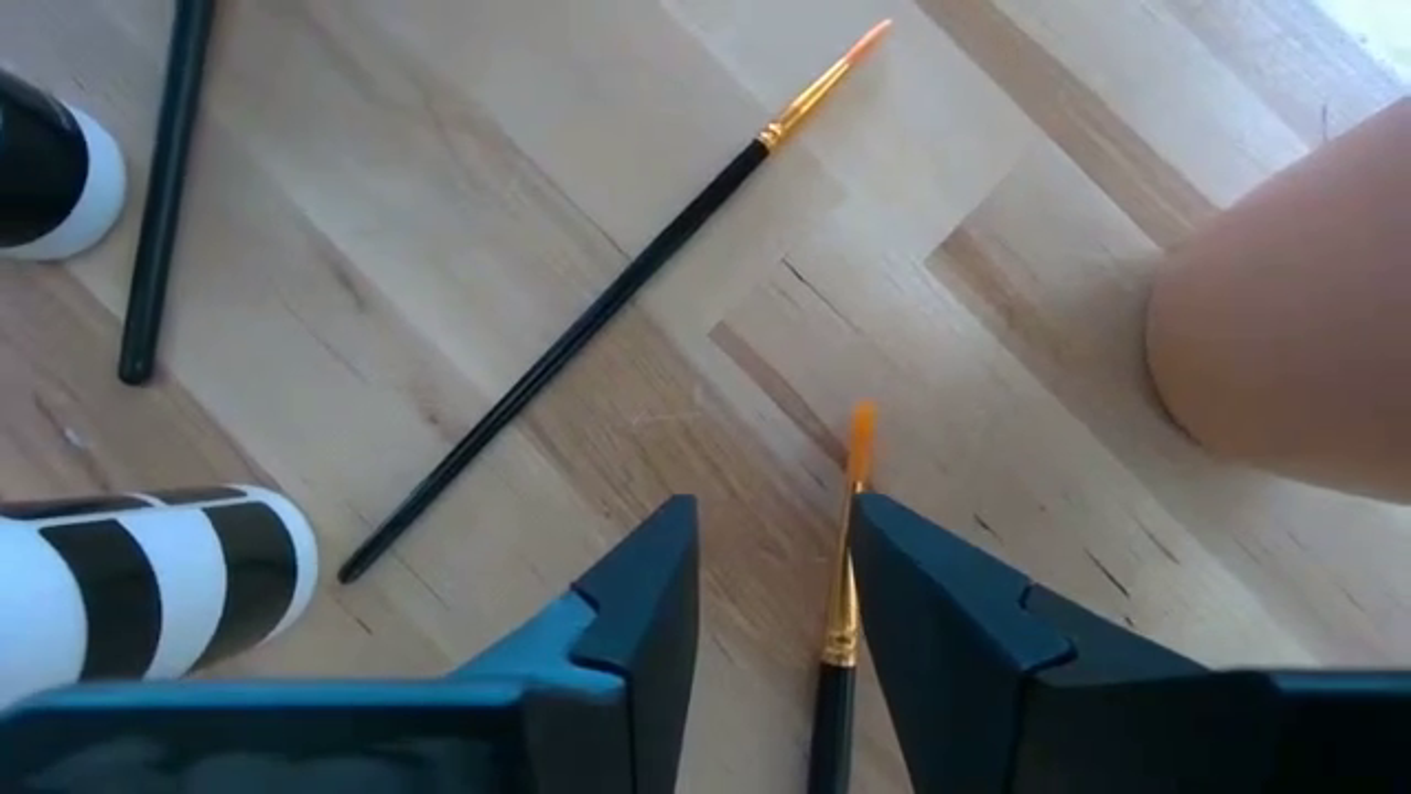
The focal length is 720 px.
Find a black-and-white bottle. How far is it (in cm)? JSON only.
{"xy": [60, 155], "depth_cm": 13.8}
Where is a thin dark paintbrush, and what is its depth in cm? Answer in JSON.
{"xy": [781, 129], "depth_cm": 16.1}
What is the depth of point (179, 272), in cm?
15.4
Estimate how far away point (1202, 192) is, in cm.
16.7
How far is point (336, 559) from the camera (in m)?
0.152
